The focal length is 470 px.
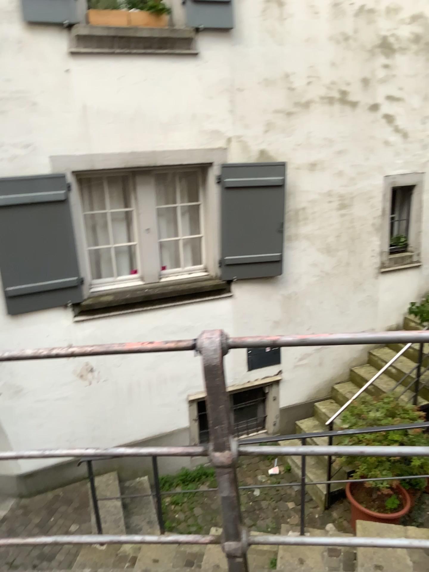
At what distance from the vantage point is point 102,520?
169 inches

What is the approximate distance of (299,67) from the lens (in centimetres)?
477

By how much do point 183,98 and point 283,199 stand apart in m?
1.44

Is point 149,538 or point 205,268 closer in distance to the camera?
point 149,538

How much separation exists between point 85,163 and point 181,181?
102 centimetres

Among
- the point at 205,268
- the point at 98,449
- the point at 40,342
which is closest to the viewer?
the point at 98,449

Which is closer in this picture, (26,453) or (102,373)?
(26,453)

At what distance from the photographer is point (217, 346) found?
1186mm

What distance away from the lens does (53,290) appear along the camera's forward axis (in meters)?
4.35

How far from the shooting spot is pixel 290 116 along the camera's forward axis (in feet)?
16.0

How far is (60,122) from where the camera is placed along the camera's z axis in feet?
13.3

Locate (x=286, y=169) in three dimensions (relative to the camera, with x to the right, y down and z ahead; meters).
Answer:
(0.74, -1.20, 4.98)

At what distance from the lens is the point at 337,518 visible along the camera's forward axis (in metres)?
3.62

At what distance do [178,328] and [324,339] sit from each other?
12.6ft

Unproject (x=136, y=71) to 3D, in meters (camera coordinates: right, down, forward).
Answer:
(-0.70, -1.89, 4.20)

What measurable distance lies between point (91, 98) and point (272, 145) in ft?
6.01

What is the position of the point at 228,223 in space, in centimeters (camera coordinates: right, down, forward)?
(13, -62, 484)

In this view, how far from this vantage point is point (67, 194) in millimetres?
4230

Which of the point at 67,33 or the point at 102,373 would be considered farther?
the point at 102,373

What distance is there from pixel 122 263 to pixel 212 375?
12.5 feet

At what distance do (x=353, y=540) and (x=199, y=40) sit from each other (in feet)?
13.8

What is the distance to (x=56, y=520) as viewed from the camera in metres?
4.44

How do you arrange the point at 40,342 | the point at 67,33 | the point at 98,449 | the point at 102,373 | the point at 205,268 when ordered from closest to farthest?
the point at 98,449 → the point at 67,33 → the point at 40,342 → the point at 102,373 → the point at 205,268
